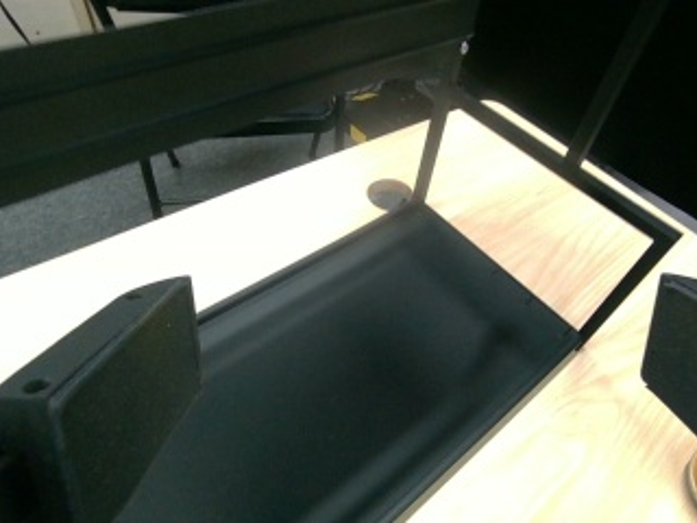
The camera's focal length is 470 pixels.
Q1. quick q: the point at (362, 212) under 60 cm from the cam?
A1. yes

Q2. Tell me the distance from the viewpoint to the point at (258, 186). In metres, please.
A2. around 0.458 m

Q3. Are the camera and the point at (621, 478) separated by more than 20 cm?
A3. yes

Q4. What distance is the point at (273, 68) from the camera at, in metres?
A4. around 0.235 m

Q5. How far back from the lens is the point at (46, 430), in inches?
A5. around 2.2 in

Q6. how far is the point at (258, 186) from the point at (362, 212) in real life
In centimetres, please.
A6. around 10.4 cm

